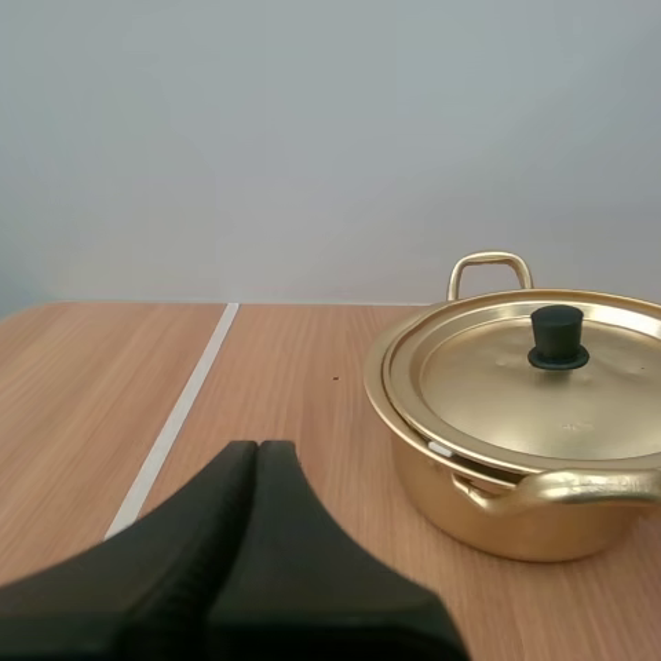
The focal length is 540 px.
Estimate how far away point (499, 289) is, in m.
0.470
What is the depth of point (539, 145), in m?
0.399
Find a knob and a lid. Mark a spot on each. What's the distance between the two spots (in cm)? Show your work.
Knob: pixel (555, 336), depth ~ 24.8 cm
Lid: pixel (584, 393), depth ~ 23.8 cm
Gap in the image plane ~ 2.6 cm
Depth gap = 24.8 - 23.8 = 1.0 cm
Total distance = sqrt(gap in the image plane**2 + depth gap**2) = sqrt(2.6**2 + 1.0**2) = 2.8 cm
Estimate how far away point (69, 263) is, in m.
0.503
